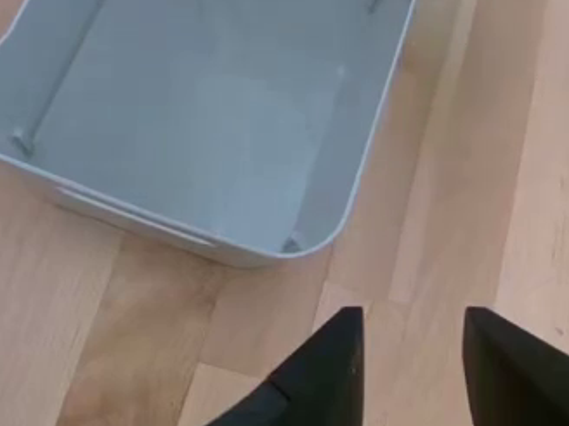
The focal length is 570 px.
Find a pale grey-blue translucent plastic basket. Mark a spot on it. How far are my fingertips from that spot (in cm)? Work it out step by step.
Where the fingertips would meet: at (412, 346), depth ~ 10.9 cm
Pale grey-blue translucent plastic basket: at (13, 96), depth ~ 22.3 cm
Forward = object depth - fingertip depth = 22.3 - 10.9 = 11.4 cm
Right of the fingertips ~ -14.8 cm
Down from the fingertips ~ -8.0 cm
Straight-line distance = sqrt(forward**2 + right**2 + down**2) = sqrt(11.4**2 + (-14.8)**2 + (-8.0)**2) = 20.3 cm
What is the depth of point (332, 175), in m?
0.242
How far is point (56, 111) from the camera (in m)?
0.254
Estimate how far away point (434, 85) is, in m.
0.318
